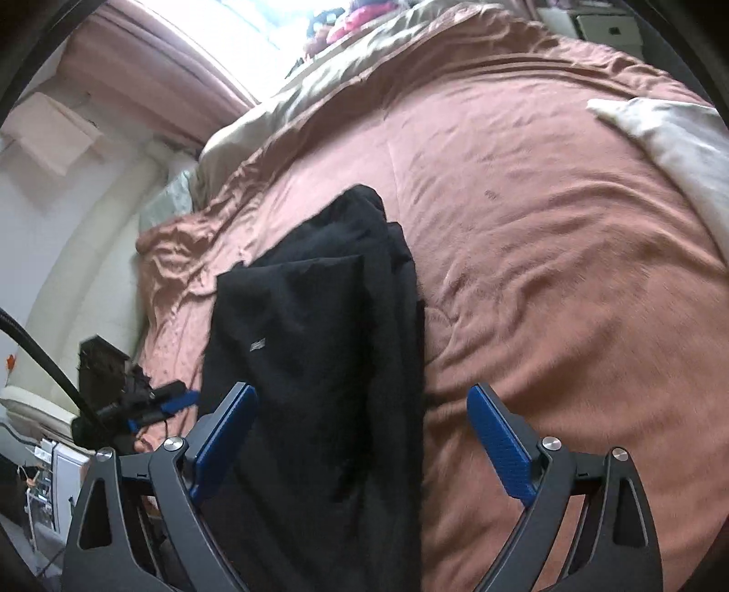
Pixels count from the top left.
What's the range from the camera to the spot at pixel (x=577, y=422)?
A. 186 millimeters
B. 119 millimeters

B

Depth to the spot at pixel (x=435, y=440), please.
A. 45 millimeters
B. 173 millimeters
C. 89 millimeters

B

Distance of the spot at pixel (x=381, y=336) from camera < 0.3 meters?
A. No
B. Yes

B

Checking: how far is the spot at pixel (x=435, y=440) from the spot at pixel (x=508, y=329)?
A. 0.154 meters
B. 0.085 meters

B

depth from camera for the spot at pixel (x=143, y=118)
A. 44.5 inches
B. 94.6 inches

A

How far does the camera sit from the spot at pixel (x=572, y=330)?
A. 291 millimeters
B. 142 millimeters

B

